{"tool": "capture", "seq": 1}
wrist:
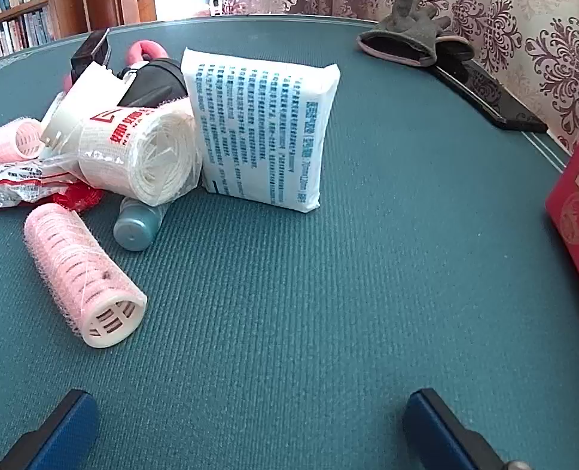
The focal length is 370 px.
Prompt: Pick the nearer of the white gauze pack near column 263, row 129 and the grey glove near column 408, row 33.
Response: I'd say the white gauze pack.

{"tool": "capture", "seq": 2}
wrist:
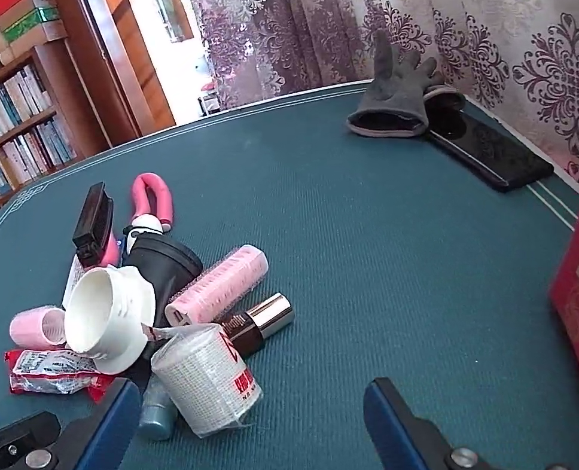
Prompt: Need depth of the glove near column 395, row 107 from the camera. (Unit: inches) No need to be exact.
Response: It's roughly 14 inches from the lens.

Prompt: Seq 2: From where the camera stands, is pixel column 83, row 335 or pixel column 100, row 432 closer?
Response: It looks like pixel column 100, row 432 is nearer.

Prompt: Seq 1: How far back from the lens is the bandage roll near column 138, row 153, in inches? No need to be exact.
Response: 5 inches from the camera.

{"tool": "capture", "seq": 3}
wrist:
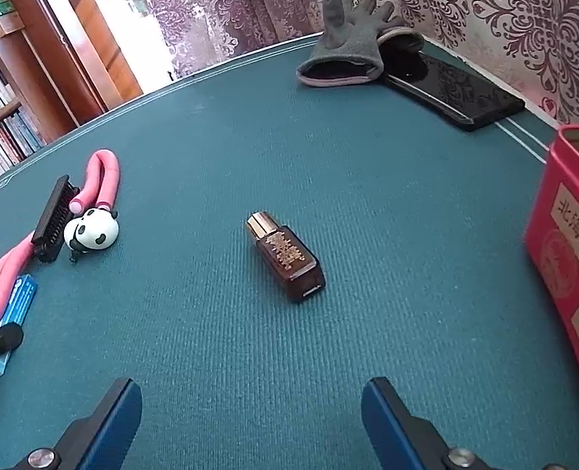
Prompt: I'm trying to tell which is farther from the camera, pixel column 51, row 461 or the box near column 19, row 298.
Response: My answer is the box near column 19, row 298.

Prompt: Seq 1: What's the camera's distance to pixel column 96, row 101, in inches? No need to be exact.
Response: Depth: 6 inches.

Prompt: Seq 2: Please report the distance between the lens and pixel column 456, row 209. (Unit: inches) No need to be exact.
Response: 10 inches.

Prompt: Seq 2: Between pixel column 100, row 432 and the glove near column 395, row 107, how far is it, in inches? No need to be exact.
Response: About 15 inches, straight-line.

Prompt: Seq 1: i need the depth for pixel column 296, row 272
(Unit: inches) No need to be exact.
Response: The depth is 6 inches.

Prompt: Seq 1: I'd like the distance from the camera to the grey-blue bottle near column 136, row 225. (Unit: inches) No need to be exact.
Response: Maybe 6 inches.

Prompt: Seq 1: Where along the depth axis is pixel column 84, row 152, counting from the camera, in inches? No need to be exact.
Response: 5 inches, roughly.

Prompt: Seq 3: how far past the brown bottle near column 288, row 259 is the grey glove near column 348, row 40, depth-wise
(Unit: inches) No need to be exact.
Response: 7 inches behind.

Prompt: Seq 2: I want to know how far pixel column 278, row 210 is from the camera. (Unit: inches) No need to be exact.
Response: The camera is 12 inches from pixel column 278, row 210.

